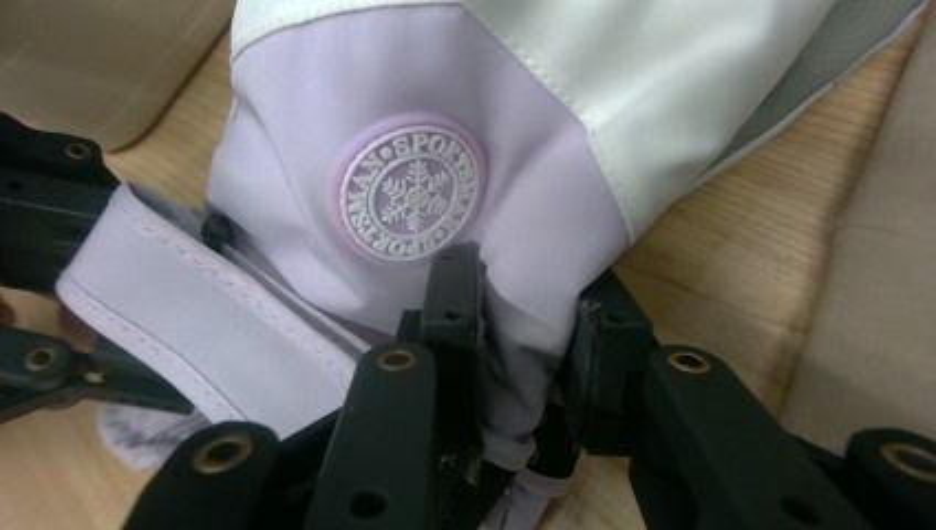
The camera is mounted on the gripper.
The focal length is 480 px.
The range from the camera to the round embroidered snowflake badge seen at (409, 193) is 8.3 cm.
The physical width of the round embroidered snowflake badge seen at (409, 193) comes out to 2.6 cm.
